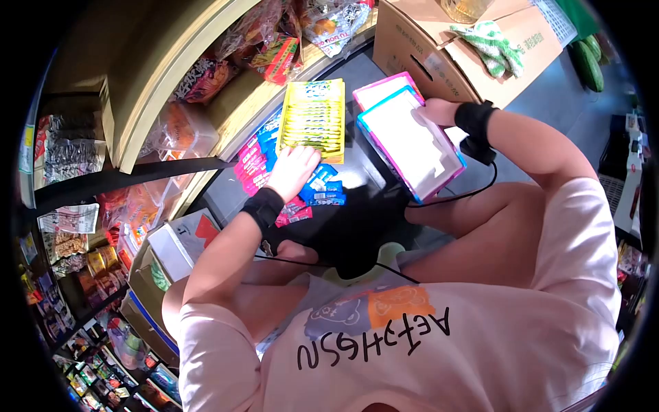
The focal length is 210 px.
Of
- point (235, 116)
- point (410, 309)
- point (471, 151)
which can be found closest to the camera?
point (410, 309)

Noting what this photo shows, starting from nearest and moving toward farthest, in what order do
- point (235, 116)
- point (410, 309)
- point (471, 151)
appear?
point (410, 309)
point (471, 151)
point (235, 116)

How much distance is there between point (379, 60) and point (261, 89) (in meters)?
0.38

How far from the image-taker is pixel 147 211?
0.49m

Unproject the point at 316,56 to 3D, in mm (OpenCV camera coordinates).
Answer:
(-54, -445, 487)

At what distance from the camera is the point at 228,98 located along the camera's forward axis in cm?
53.5

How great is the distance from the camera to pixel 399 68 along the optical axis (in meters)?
0.47

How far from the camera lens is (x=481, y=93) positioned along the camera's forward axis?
0.27m

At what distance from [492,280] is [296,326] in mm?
272

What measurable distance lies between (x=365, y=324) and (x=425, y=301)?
7.3 centimetres

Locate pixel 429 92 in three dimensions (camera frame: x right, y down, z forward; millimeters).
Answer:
(235, -299, 433)

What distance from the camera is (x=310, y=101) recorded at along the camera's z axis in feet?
1.57

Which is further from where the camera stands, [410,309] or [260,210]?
[260,210]

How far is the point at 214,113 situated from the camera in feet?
1.80

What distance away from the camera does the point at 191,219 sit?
2.118 feet

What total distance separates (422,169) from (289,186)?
1.003ft

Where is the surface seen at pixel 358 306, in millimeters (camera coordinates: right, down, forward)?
(27, 115, 235)

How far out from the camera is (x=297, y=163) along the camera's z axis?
389 millimetres

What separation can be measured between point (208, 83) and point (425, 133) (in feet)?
1.92

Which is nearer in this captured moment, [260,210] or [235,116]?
[260,210]

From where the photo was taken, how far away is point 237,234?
0.31 m

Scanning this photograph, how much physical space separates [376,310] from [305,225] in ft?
1.76
